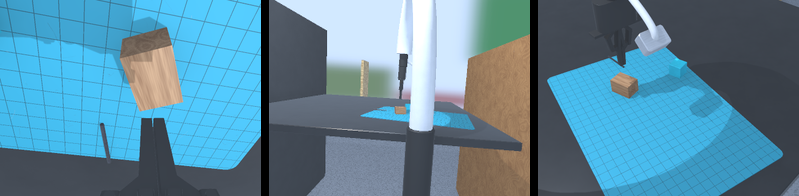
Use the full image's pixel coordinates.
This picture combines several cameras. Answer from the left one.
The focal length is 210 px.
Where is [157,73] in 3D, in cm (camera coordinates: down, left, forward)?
(-1.7, -2.0, 15.3)

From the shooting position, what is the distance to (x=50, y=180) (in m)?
0.31

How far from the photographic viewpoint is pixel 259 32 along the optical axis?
165mm

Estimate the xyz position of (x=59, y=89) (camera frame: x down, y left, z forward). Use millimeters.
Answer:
(-8, 66, 205)

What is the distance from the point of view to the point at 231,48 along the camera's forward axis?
0.17 metres

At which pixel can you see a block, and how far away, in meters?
[151,69], 0.151 meters

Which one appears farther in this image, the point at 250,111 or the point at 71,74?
the point at 250,111

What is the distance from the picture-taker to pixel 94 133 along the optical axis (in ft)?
0.80

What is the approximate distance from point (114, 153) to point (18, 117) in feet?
0.37

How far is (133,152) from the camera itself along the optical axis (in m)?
0.26

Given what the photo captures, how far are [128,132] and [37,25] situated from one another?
5.39 inches

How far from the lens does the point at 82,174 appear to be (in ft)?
0.98

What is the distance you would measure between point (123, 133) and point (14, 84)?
4.62 inches

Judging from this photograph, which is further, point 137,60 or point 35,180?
point 35,180

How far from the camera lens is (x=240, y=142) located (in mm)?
248

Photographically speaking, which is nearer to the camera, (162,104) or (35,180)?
(162,104)

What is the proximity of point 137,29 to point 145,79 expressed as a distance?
0.04 m

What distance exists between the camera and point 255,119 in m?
0.22
